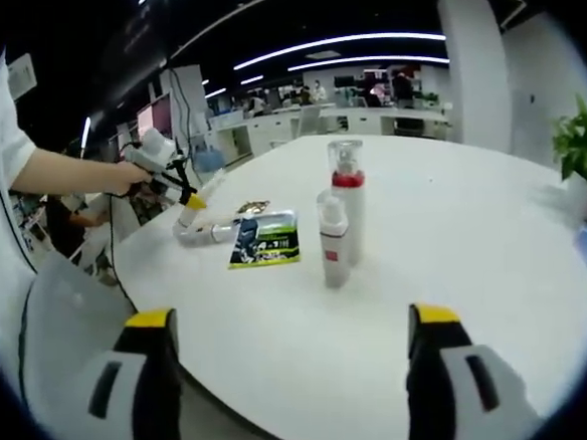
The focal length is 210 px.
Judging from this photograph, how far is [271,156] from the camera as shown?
0.89 m

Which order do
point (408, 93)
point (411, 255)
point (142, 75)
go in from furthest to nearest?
point (408, 93)
point (142, 75)
point (411, 255)

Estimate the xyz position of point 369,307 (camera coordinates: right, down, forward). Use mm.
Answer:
(89, 104, 222)

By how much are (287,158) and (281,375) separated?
2.488 ft

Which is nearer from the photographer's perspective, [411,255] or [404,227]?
[411,255]

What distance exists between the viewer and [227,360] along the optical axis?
0.19 meters

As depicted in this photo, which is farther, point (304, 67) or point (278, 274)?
point (304, 67)

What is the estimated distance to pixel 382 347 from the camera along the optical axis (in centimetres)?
17.5

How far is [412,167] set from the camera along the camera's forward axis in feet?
1.82

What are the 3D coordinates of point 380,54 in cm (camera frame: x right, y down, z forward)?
(231.9, -436.1, 393.8)

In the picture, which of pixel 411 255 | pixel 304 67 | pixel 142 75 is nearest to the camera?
pixel 411 255

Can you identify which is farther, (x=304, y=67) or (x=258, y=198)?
(x=304, y=67)

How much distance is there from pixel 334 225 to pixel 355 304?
102mm

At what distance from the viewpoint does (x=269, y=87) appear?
4859 mm

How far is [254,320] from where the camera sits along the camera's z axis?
9.21 inches

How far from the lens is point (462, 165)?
1.705 feet

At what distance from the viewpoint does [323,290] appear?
10.19 inches

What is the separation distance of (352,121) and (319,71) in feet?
12.67

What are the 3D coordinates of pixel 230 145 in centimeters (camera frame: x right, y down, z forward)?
(-118.0, -140.3, 366.2)

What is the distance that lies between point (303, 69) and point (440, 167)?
5672 millimetres

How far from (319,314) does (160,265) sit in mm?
320

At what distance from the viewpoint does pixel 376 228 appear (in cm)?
34.6

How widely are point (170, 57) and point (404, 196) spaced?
0.69m
